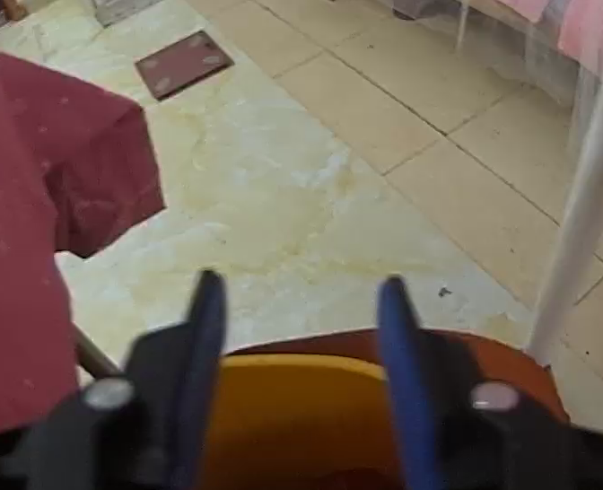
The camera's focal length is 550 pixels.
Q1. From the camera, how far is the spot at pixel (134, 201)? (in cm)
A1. About 53.8 cm from the camera.

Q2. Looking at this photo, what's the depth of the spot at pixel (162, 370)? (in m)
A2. Close to 0.087 m.

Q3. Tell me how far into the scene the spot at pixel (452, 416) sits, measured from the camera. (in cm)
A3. Roughly 7.7 cm.

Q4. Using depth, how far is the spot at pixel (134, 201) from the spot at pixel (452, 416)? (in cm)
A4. About 50.3 cm apart.

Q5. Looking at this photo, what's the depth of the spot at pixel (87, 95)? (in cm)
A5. It's about 42.5 cm away.

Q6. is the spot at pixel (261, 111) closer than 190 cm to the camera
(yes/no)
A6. Yes.

